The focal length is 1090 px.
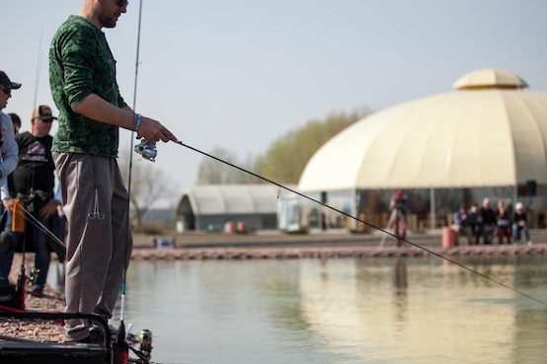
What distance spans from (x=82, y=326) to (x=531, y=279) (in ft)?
34.4

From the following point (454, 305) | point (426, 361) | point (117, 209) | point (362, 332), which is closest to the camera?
point (117, 209)

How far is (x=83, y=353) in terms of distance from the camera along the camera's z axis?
448cm

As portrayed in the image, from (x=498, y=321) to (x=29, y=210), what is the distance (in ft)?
15.1

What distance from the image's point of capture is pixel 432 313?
10.4 metres

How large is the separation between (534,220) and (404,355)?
5426cm

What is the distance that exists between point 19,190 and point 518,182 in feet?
169

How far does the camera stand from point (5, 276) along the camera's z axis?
33.5 feet

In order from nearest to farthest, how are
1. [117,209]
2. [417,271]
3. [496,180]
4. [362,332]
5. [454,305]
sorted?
1. [117,209]
2. [362,332]
3. [454,305]
4. [417,271]
5. [496,180]

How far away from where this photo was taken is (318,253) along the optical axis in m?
24.8

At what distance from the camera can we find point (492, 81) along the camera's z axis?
7185cm

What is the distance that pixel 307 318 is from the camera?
33.3 feet

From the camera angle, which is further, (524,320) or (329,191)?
(329,191)

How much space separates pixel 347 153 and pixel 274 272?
5019 cm

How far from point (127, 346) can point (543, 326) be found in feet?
15.9

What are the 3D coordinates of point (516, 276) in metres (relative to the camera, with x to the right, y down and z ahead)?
(3.54, 1.38, 15.83)

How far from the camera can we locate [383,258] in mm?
23465

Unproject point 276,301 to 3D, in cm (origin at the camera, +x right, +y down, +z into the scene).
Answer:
(4, 132, 1202)

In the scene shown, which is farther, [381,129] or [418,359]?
[381,129]

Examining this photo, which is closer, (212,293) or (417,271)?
(212,293)

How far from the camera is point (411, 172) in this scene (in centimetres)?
6290

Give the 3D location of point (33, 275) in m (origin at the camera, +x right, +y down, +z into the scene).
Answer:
(-2.39, 0.93, 10.81)

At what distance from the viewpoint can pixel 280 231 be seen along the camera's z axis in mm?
67070
